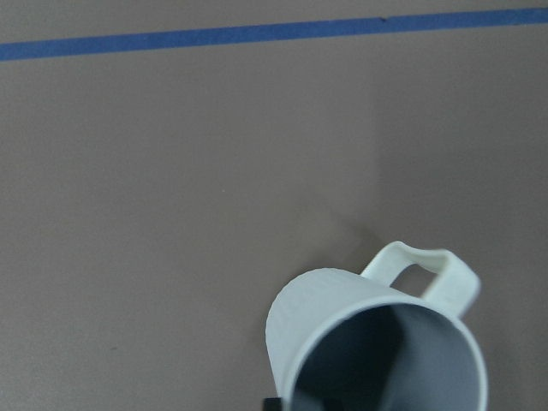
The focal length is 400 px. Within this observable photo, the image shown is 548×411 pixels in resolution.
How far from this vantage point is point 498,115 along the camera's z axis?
0.250 meters

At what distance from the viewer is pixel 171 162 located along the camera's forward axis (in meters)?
0.239

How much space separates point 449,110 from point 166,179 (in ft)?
0.587

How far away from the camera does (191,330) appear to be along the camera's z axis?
0.804 ft

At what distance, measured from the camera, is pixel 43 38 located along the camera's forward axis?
23.2 centimetres

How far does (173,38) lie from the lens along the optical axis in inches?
9.27

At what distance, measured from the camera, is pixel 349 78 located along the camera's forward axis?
24.3 cm

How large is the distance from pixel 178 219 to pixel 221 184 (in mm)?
34

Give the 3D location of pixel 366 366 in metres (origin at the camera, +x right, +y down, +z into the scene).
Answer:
(0.055, 0.095, 0.239)

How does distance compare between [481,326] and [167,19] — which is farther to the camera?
[481,326]

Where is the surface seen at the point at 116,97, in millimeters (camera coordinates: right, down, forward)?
(-94, -66, 236)

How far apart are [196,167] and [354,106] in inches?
4.07

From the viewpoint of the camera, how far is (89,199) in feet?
0.780

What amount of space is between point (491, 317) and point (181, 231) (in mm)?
204

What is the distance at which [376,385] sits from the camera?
0.767 feet

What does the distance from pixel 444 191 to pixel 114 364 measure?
0.231m

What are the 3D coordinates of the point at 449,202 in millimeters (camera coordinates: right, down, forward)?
(110, -3, 250)

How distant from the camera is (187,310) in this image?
0.244 metres

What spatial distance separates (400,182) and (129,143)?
0.166 metres

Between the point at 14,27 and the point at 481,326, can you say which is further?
the point at 481,326

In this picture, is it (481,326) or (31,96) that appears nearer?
(31,96)
